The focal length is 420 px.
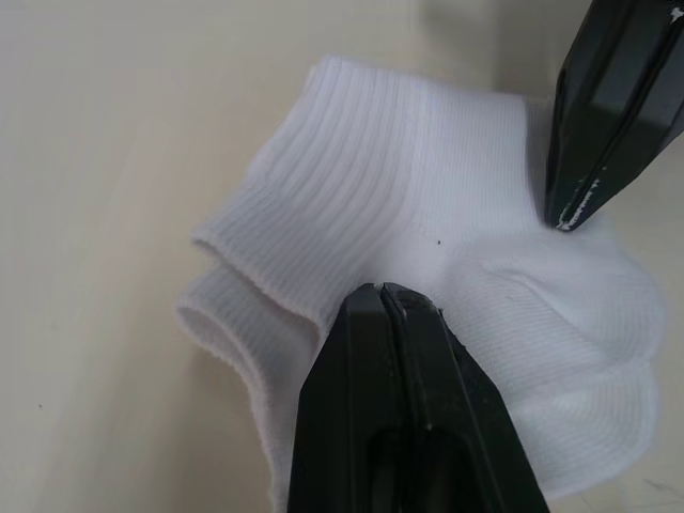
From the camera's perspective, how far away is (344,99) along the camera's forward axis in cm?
10.7

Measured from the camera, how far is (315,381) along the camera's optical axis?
6.6 centimetres

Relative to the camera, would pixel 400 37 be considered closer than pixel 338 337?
No

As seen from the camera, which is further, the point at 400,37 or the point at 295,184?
the point at 400,37

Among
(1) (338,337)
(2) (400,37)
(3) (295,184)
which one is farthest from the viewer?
(2) (400,37)

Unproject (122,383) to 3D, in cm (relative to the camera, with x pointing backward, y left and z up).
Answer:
(-11.6, 6.1, -3.5)

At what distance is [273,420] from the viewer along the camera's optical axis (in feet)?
0.25

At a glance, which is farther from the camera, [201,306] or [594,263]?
[594,263]

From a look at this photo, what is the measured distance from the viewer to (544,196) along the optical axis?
0.11 meters

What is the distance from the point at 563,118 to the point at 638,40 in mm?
21

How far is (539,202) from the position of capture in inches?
4.40

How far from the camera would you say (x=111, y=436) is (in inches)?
4.36

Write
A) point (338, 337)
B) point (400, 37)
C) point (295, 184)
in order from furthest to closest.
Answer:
point (400, 37), point (295, 184), point (338, 337)

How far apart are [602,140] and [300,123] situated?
7.1 cm

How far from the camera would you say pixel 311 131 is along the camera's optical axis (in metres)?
0.10

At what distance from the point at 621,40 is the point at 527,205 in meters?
0.04

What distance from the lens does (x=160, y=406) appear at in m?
0.11

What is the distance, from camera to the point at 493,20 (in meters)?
0.17

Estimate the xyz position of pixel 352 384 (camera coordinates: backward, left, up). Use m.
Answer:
(-0.061, -0.001, -0.019)

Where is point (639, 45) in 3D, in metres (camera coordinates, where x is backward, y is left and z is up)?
(-0.093, -0.067, 0.047)

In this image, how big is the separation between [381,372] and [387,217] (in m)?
0.05

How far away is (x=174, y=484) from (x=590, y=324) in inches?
4.30

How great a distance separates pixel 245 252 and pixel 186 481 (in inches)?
2.52
